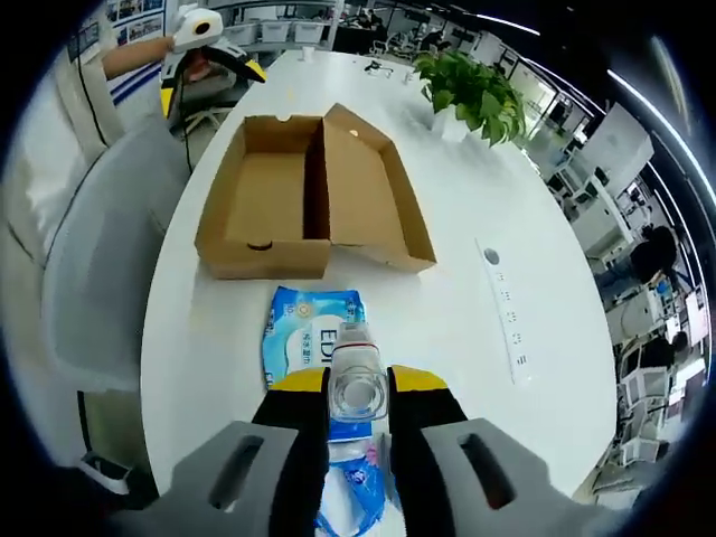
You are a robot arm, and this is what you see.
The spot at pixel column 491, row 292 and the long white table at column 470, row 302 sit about 0.06 m from each other.
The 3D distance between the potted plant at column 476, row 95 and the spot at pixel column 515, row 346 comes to 0.60 m.
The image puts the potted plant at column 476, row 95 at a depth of 0.44 m.
